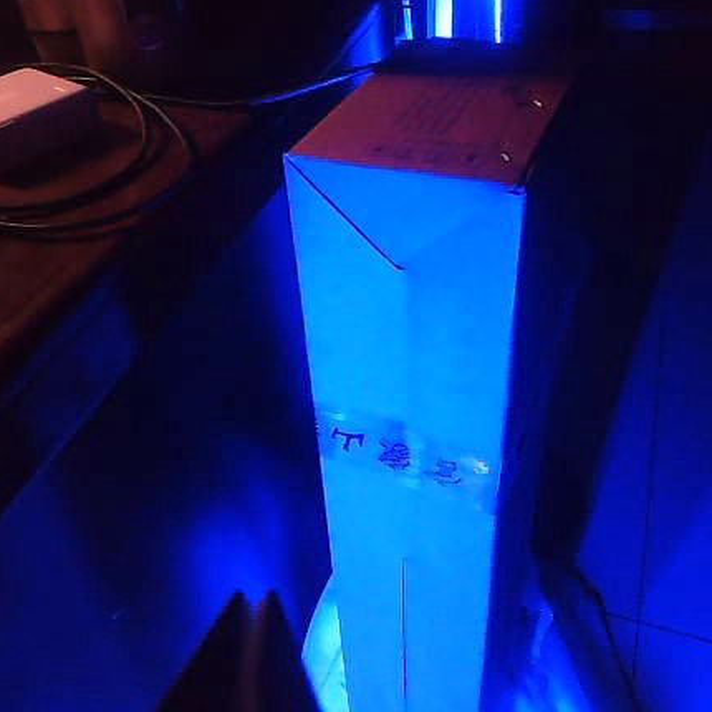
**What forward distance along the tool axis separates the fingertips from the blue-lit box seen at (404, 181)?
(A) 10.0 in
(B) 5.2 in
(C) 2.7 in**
A

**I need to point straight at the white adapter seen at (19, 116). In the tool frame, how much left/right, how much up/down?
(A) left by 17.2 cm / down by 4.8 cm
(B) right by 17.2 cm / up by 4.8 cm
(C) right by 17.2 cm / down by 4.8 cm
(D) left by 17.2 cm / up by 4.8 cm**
A

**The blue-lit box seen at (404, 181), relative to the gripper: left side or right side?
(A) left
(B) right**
B

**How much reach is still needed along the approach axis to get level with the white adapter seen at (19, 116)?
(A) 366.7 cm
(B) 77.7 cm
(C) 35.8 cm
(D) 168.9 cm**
C

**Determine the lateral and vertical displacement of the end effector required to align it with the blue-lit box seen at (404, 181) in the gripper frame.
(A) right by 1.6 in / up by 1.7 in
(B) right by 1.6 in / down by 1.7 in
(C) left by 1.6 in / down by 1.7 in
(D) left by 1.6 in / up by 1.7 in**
B

